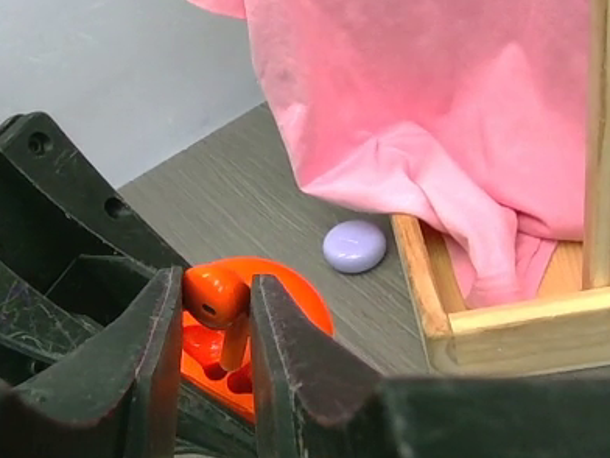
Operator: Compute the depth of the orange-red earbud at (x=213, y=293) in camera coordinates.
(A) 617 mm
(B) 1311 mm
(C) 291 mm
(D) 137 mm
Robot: (D) 137 mm
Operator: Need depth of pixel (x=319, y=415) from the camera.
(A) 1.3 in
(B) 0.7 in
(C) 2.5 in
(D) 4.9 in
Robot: (C) 2.5 in
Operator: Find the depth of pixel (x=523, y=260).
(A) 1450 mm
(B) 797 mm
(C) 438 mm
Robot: (C) 438 mm
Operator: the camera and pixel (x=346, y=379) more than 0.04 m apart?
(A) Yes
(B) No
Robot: (A) Yes
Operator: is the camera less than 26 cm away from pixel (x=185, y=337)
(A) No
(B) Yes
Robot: (B) Yes
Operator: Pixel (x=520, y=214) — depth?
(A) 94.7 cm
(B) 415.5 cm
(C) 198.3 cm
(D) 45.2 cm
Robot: (D) 45.2 cm
